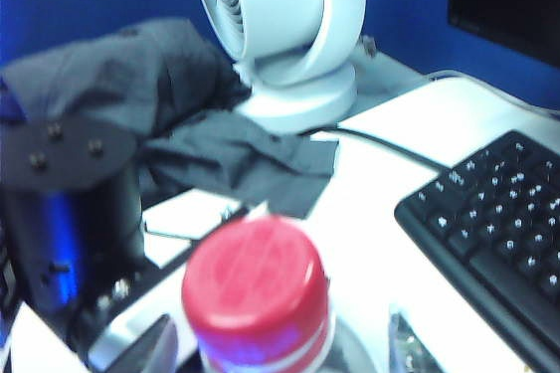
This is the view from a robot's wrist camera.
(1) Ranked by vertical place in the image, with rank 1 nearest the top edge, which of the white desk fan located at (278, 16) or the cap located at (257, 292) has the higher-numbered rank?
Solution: The cap
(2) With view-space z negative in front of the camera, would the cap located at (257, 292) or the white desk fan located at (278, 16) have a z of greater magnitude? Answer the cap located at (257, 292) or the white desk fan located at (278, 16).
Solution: The white desk fan
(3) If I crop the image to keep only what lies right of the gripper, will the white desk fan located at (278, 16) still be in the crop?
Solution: No
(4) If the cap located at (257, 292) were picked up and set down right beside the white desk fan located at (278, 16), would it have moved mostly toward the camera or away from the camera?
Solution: Away from the camera
